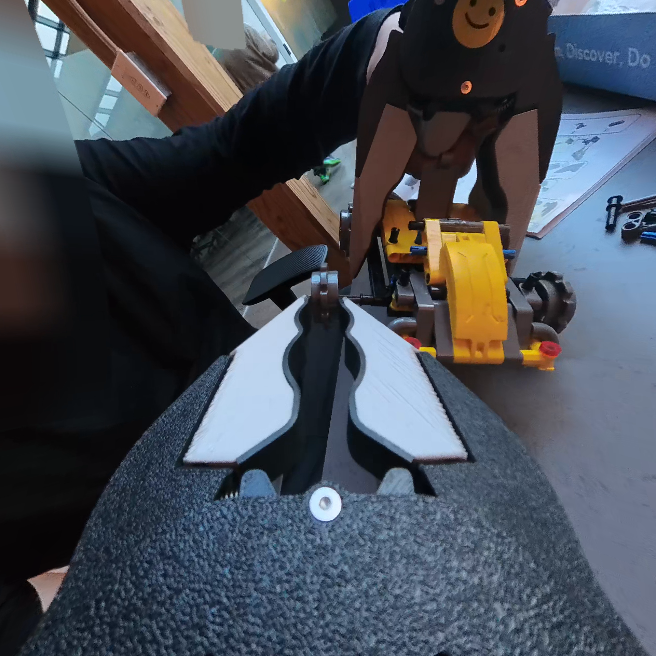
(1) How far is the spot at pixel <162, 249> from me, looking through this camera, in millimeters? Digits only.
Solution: 347
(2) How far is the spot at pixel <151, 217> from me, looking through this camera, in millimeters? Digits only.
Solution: 359
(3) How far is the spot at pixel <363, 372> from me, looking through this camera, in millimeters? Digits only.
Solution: 91
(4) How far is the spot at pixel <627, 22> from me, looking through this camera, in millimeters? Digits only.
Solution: 188
